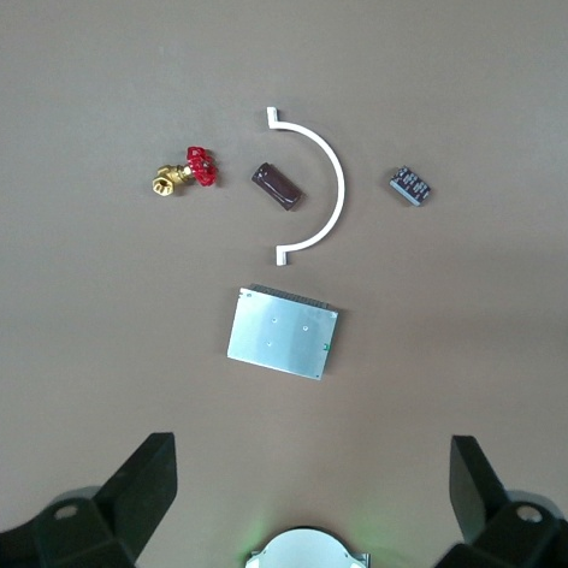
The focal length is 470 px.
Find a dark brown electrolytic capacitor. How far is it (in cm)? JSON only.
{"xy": [267, 177], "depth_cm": 59.2}
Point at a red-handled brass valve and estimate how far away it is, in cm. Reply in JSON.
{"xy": [197, 167], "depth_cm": 56.7}
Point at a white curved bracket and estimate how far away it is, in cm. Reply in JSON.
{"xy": [274, 123], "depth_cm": 57.7}
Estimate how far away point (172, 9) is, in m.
0.572
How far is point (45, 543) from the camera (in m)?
0.095
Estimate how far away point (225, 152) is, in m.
0.606
